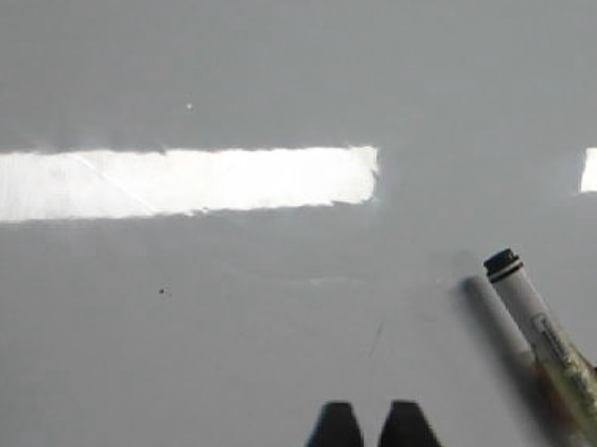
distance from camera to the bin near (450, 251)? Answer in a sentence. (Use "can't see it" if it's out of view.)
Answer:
can't see it
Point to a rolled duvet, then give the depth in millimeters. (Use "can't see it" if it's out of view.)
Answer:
can't see it
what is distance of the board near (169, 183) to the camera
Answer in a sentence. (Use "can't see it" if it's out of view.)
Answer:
The camera sees the board near (169, 183) at a depth of 273 mm.
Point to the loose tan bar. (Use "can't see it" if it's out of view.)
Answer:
can't see it
